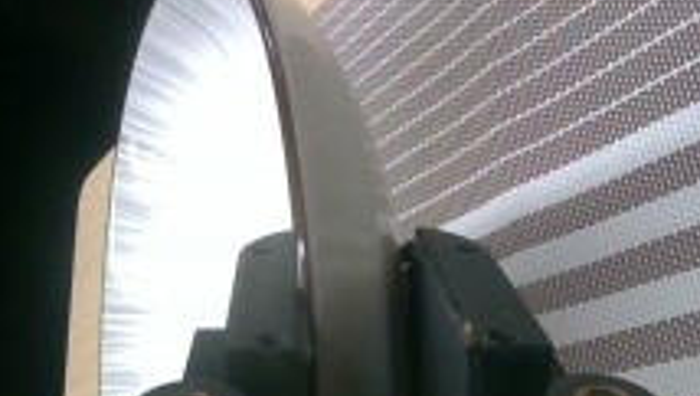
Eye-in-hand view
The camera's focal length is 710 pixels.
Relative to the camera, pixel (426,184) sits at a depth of 29.0 centimeters.
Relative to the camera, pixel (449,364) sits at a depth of 7.9 centimeters.
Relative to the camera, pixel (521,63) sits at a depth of 26.4 centimeters.
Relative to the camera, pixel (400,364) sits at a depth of 9.0 centimeters.
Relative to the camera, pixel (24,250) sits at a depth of 130.8 centimeters.
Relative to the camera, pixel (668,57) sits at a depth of 22.0 centimeters.
